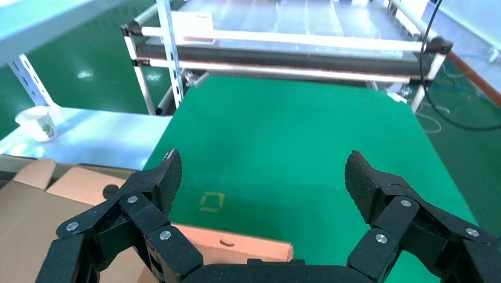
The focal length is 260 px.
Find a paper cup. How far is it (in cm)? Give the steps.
Pixel: (33, 120)
Endpoints: (29, 108), (42, 141)
Size in pixels = sqrt((42 - 29)^2 + (141 - 108)^2) = 35 px
Physical size ≈ 9.8 cm
Distance = focal length * physical size / size in pixels = 260 * 9.8 / 35 = 72.8 cm
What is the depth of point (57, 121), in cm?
78.1
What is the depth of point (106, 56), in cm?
251.2
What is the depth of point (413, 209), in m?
0.102
